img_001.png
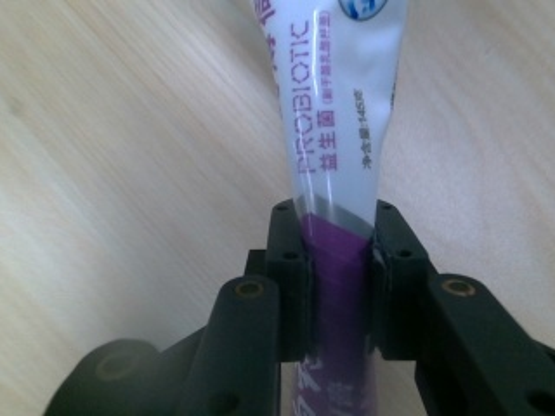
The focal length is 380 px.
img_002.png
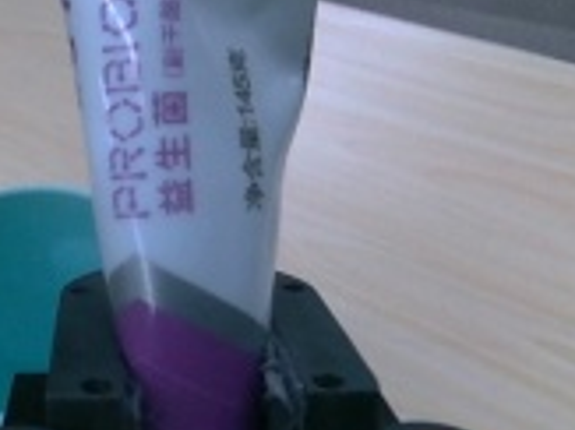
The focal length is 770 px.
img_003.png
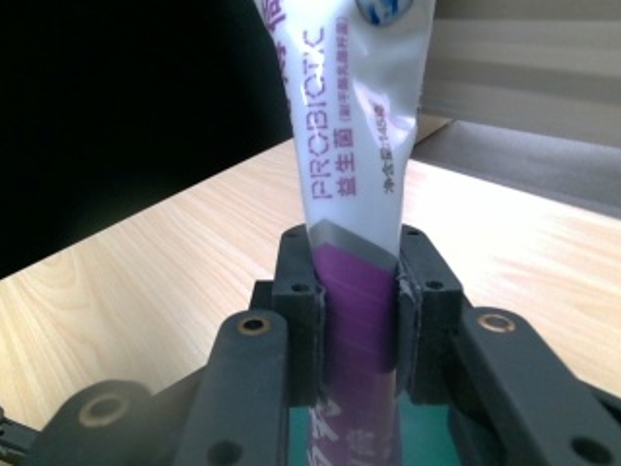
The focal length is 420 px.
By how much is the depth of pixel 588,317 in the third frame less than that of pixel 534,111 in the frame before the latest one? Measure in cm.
15.4 cm
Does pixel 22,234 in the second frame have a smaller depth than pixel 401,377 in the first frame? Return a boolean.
False
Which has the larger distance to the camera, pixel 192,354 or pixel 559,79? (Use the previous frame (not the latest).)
Pixel 559,79
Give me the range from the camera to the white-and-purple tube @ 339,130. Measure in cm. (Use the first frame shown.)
Roughly 7.5 cm
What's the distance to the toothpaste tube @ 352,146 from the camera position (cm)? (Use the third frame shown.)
Roughly 7.6 cm
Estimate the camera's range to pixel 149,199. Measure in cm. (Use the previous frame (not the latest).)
Roughly 7.7 cm
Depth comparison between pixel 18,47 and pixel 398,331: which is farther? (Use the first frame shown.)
Pixel 18,47
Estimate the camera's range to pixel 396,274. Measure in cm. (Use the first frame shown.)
Roughly 7.5 cm
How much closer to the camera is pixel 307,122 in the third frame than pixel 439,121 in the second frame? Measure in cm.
33.7 cm
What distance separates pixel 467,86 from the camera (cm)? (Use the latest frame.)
Roughly 152.4 cm
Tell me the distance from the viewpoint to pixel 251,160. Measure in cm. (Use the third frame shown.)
Roughly 53.7 cm
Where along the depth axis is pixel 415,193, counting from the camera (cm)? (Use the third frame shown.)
Roughly 41.5 cm
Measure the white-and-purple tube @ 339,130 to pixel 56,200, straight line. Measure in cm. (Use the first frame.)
Roughly 11.2 cm
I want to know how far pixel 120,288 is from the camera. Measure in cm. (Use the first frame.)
Roughly 13.7 cm
